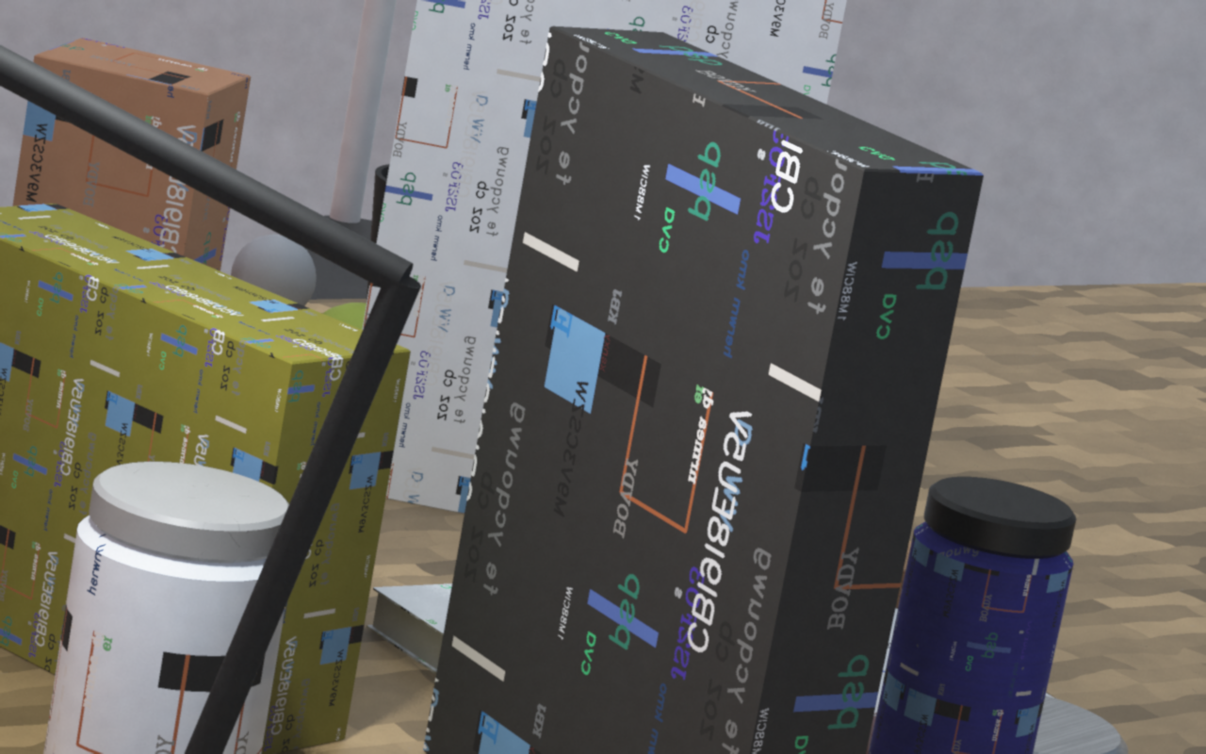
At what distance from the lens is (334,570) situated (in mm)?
1669

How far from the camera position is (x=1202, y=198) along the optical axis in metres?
4.705

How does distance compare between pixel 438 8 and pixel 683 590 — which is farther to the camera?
pixel 438 8

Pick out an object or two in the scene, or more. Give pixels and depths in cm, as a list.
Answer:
- jar (160, 609): 153.3 cm
- ball (277, 268): 229.1 cm

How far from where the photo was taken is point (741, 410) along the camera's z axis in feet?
5.024

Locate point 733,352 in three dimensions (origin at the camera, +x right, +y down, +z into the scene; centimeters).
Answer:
(4.7, -0.9, 153.5)

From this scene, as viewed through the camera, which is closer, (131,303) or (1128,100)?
(131,303)

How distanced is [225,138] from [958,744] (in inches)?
23.74

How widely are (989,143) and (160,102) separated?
273.4 cm

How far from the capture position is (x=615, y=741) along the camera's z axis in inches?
62.86

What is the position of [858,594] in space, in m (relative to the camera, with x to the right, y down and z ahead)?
(0.092, 0.078, 1.532)

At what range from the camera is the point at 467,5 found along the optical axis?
1972 millimetres

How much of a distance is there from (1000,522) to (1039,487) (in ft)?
2.050

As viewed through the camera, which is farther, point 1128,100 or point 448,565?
point 1128,100

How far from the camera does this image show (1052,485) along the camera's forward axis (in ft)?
7.449

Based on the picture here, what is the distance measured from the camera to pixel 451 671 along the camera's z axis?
5.547 ft

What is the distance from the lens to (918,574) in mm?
1663

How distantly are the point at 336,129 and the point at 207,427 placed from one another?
10.383 feet
